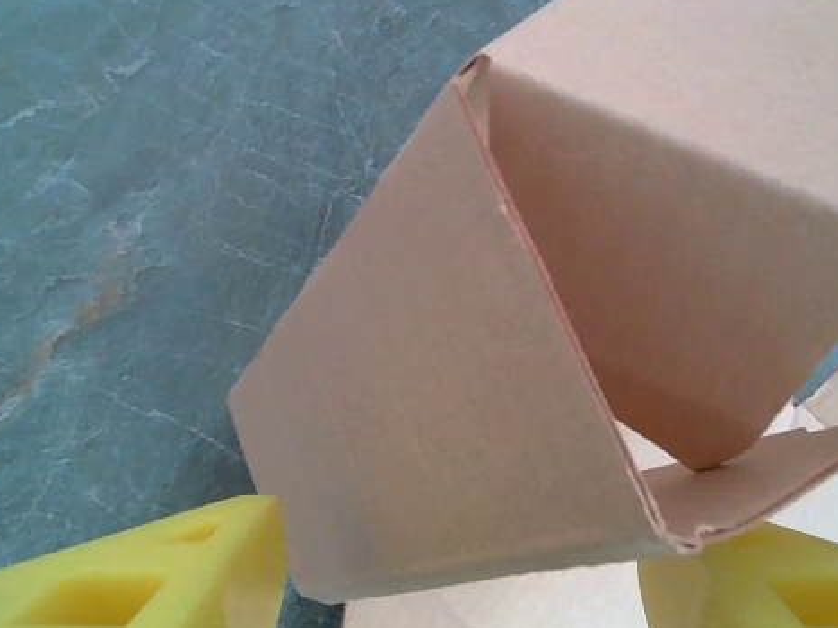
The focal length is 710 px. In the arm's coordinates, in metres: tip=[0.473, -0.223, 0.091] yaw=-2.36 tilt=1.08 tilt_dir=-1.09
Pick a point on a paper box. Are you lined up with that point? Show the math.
Paper box: at (643, 212)
Where the gripper would land if lowered straight down: (298, 591)
Gap right in the picture ≈ -0.006 m, after correcting for the viewing angle (in raw pixels, the point is right of the landing spot)
Gap up in the picture ≈ 0.020 m
Picture right, in the arm's axes = (cos(yaw), sin(yaw)) = (cos(-2.36), sin(-2.36)) = (-0.710, -0.704)
Picture up, in the arm's axes = (-sin(yaw), cos(yaw)) = (0.704, -0.710)
Move = gap right × picture right + gap up × picture up = -0.006 × (-0.710, -0.704) + 0.020 × (0.704, -0.710) = (0.018, -0.010) m
Target = tip + move = (0.473, -0.223) + (0.018, -0.010) = (0.491, -0.233) m
Distance to move = √(0.018² + (-0.010)²) = 0.021 m
Lined up (within 0.02 m)? 0.021 ≥ 0.02, so no
